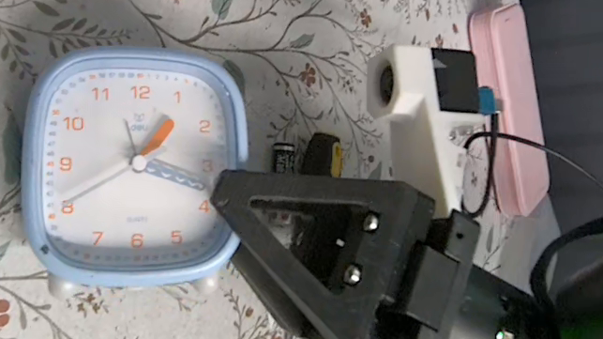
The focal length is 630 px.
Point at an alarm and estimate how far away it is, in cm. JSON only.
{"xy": [136, 115], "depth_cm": 25.1}
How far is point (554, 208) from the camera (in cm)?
72.4
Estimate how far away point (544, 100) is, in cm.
75.2
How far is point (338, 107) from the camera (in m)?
0.449
